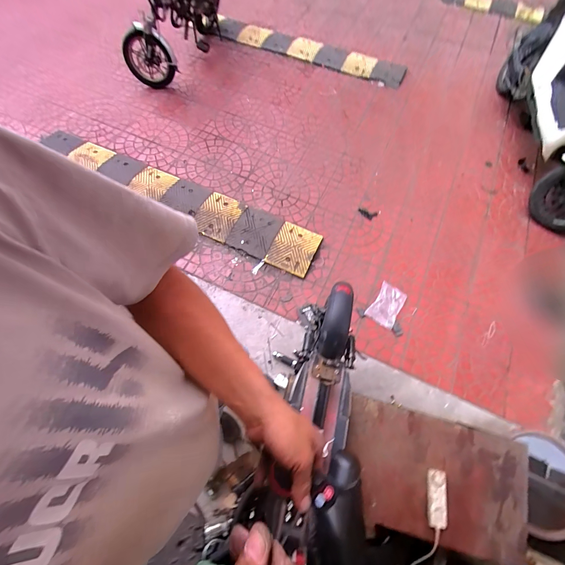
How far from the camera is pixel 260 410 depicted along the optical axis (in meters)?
0.335

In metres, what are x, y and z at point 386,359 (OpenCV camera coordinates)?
(0.520, 0.386, 1.346)

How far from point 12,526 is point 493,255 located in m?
2.024

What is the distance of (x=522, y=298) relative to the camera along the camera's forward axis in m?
1.479

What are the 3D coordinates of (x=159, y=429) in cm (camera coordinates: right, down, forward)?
(-12.3, 14.7, 27.0)

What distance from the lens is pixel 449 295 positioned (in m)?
1.489

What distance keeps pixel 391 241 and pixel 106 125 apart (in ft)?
6.919

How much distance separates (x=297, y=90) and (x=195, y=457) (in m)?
2.478

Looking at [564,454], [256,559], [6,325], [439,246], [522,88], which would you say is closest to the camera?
[6,325]

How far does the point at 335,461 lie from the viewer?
736mm

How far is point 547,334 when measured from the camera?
1407 mm

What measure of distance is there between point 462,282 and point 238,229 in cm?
131.1

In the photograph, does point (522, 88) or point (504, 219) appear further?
point (522, 88)

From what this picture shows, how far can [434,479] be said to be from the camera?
0.846 meters

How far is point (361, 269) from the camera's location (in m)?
1.506

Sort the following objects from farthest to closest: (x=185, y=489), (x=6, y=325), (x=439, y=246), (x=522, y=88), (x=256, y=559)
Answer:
(x=522, y=88) → (x=439, y=246) → (x=185, y=489) → (x=256, y=559) → (x=6, y=325)

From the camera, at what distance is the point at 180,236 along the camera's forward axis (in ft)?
1.017

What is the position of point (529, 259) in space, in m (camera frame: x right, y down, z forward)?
(1.447, -0.133, 1.580)

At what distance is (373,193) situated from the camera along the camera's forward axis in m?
1.735

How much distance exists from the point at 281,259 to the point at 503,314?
1.229 m

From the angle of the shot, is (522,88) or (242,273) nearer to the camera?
(242,273)

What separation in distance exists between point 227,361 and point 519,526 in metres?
1.105

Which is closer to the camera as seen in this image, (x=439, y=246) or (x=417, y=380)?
(x=417, y=380)
